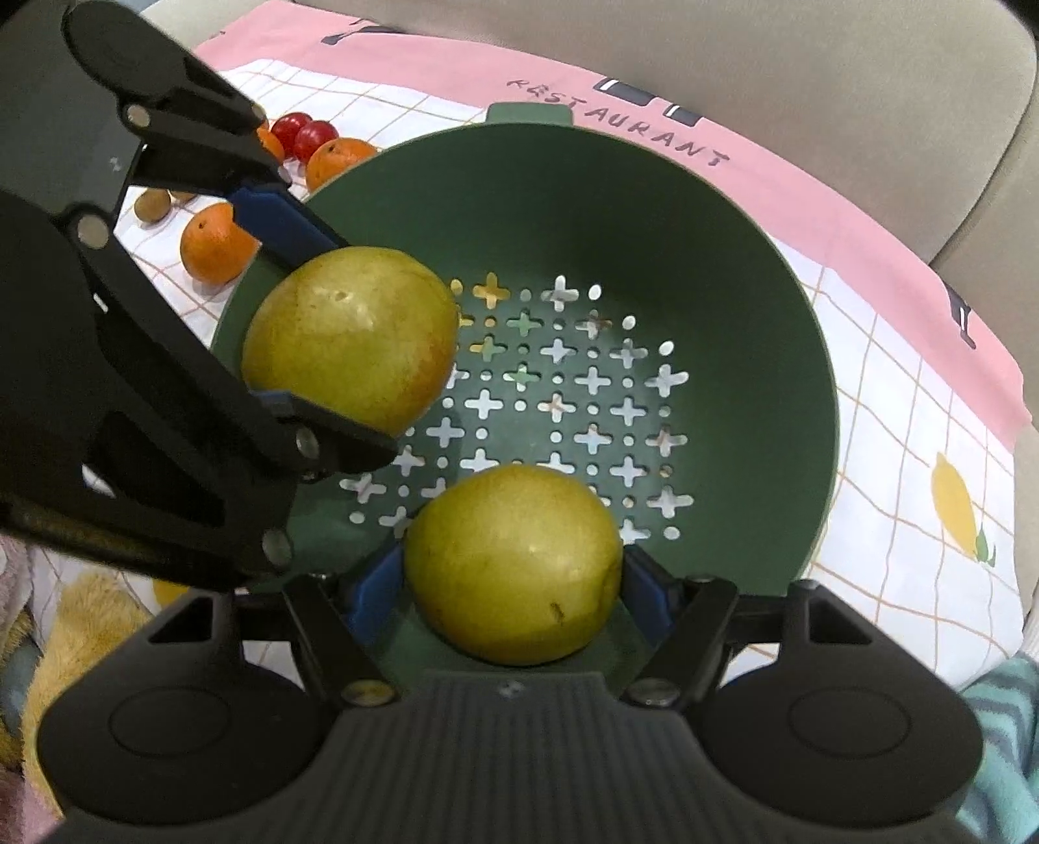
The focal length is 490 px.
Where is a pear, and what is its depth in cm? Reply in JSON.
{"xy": [513, 563], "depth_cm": 11.4}
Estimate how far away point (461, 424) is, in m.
0.209
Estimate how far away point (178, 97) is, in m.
0.080
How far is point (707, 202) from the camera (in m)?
0.147
